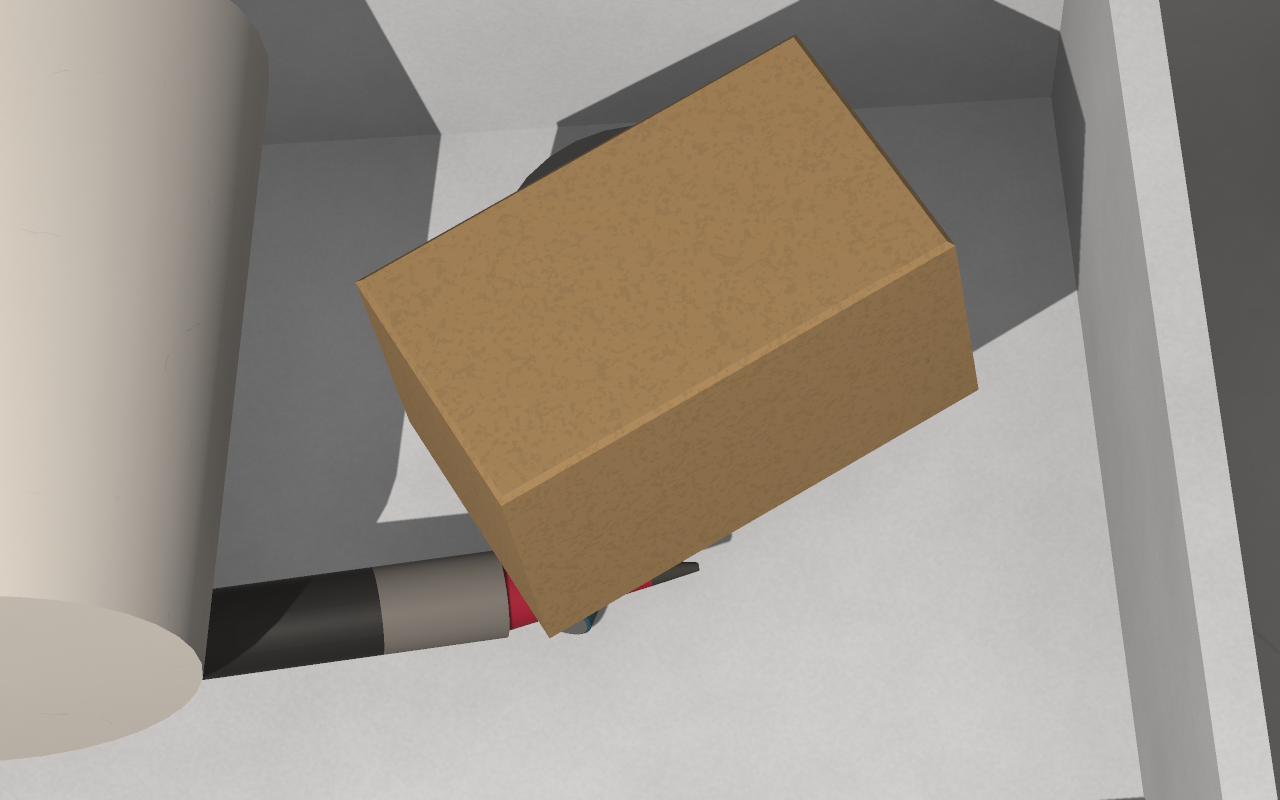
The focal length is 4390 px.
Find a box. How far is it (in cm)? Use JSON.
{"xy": [674, 333], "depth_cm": 60.7}
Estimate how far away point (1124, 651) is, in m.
0.673
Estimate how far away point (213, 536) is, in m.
0.611
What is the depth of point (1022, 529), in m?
0.683
